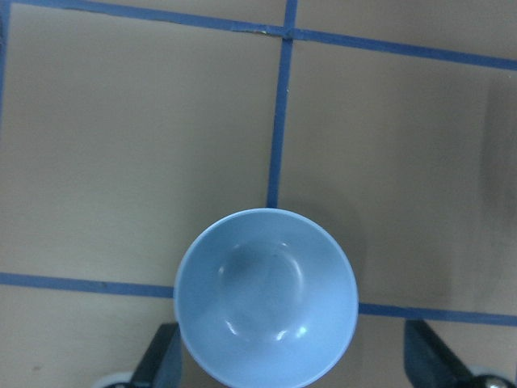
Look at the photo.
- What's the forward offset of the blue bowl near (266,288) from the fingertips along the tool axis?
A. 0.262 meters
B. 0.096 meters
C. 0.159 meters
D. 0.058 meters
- C
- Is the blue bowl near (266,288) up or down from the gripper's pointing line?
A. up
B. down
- B
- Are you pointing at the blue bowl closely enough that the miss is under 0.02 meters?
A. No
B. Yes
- A
